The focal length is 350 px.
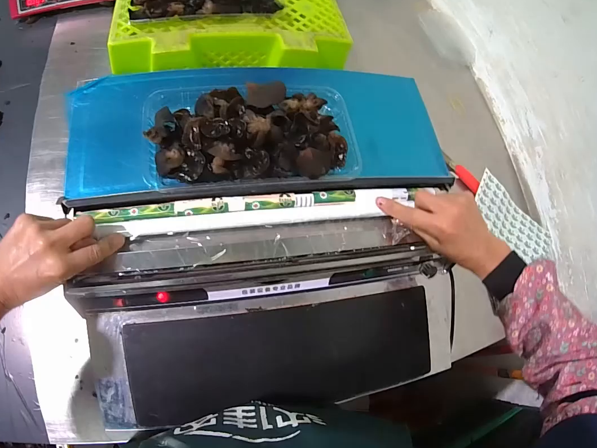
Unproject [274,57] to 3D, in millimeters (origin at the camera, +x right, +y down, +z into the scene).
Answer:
(-31, -251, 479)

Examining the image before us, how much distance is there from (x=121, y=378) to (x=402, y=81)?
56.1 cm

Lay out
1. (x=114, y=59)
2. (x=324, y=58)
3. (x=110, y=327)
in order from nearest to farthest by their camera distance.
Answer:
(x=110, y=327)
(x=114, y=59)
(x=324, y=58)

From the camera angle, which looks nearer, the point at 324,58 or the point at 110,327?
the point at 110,327

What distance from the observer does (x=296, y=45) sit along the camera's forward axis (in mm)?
451

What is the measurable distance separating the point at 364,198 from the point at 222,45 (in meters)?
0.30

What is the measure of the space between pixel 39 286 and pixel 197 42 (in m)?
0.38

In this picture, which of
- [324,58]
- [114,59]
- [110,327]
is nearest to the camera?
[110,327]

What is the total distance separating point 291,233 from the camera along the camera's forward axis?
372mm

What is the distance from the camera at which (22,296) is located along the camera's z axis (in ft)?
0.76

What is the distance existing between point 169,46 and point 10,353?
1.697 ft

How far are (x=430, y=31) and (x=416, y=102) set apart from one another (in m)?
0.52

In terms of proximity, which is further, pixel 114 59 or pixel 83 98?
pixel 114 59

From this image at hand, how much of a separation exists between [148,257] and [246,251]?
3.95 inches

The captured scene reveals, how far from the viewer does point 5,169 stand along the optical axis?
0.45 metres

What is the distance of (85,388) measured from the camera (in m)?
0.39

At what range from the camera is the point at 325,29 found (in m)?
0.48

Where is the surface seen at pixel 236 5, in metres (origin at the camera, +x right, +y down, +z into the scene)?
(-0.079, -0.316, 0.422)

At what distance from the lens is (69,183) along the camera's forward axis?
0.32m

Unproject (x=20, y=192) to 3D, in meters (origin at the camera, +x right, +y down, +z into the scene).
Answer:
(-0.466, -0.061, 0.448)

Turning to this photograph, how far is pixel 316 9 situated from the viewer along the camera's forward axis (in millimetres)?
492

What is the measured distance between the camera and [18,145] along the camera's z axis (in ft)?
1.53
